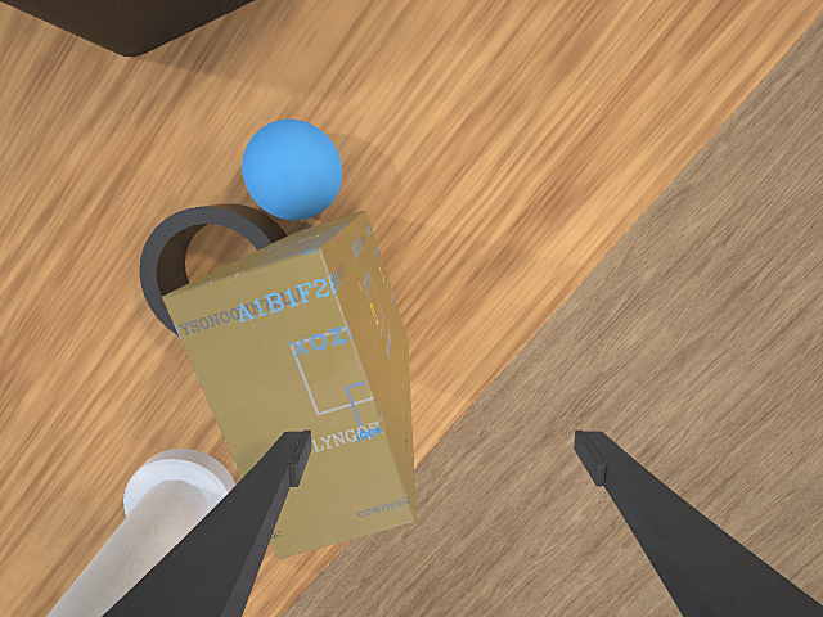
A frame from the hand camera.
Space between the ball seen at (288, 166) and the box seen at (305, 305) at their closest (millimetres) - 7mm
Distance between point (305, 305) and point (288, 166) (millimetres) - 173mm
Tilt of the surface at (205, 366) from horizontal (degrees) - 0 deg
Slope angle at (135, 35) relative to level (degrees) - 90 deg
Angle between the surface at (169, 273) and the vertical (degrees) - 0 deg
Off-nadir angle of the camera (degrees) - 14 deg
